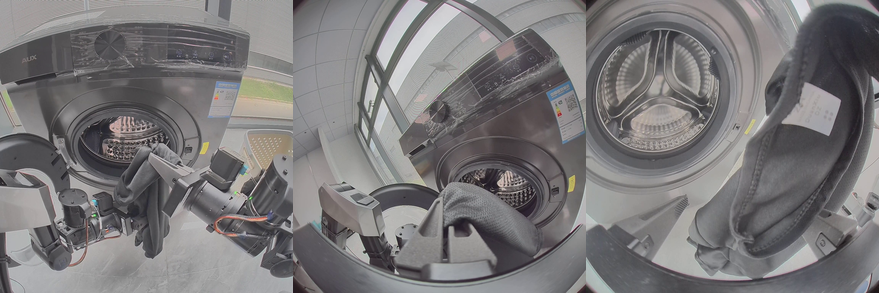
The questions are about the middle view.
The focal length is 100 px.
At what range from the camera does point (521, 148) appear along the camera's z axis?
17.9 centimetres

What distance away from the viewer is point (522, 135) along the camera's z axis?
16.6 cm

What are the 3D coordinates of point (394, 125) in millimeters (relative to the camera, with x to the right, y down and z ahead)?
(-809, -384, 1672)

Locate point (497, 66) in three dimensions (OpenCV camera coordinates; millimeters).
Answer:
(111, -155, 140)

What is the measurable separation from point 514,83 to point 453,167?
284 mm

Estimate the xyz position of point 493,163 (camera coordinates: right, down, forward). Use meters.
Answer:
(0.139, 0.046, 0.232)

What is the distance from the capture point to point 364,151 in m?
3.147

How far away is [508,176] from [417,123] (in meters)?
0.572

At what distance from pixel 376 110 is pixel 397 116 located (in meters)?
1.051

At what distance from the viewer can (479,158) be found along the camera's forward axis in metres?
0.258

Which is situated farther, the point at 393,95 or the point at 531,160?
the point at 393,95

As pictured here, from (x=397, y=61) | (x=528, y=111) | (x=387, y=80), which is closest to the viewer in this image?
(x=528, y=111)

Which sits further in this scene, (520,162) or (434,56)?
(434,56)

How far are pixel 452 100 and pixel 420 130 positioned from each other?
151mm

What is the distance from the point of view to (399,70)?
45.29 inches

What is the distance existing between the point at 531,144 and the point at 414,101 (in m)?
1.293

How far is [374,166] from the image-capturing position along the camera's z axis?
3086 mm

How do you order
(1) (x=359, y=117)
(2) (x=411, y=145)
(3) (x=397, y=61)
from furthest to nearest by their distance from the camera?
1. (1) (x=359, y=117)
2. (3) (x=397, y=61)
3. (2) (x=411, y=145)

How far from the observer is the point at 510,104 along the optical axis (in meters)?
0.156

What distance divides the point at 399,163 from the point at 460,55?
7.140ft

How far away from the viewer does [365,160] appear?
3.149 metres

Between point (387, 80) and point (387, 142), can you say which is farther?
point (387, 142)

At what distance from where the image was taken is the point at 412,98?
121.0 centimetres
